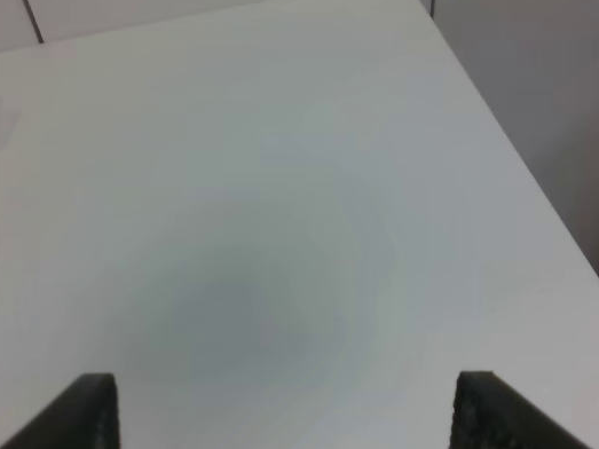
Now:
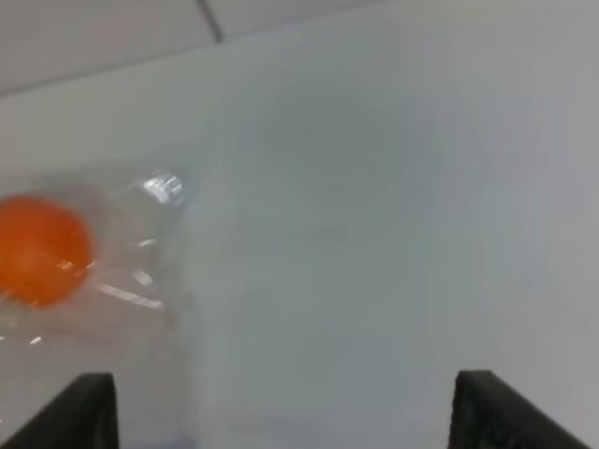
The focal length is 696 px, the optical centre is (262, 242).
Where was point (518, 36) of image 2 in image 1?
[268, 36]
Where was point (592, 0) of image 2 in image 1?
[320, 17]
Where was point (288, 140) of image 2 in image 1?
[88, 96]
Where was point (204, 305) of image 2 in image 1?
[4, 204]
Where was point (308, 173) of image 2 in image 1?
[104, 116]
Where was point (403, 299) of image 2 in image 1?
[175, 189]
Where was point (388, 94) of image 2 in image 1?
[172, 68]
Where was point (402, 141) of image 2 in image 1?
[181, 95]
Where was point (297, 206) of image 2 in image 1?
[93, 137]
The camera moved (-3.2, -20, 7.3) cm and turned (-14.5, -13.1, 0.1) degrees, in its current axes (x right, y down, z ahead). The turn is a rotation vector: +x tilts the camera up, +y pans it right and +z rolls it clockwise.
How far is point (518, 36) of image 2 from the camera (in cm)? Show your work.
Match in image 1: (268, 36)
Lens distortion: small
With the camera's turn undone = (268, 36) rotated by (14.5, 13.1, -0.1) degrees = (441, -187)
Disparity in y = -187 - 36 = -223 px
Pixels from centre = -187 - 242 = -429 px
Depth = (focal length × move down - pixels from centre × move ahead) / disparity = (696 × (-20) - (-429) × 7.3) / (-223) = (-13920 - (-3131.7)) / (-223) = -10788.3 / (-223) = 48.4 cm
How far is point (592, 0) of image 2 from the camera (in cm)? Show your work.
Match in image 1: (320, 17)
Lens distortion: small
With the camera's turn undone = (320, 17) rotated by (14.5, 13.1, -0.1) degrees = (506, -219)
Disparity in y = -219 - 0 = -219 px
Pixels from centre = -219 - 242 = -461 px
Depth = (focal length × move down - pixels from centre × move ahead) / disparity = (696 × (-20) - (-461) × 7.3) / (-219) = (-13920 - (-3365.3)) / (-219) = -10554.7 / (-219) = 48.2 cm
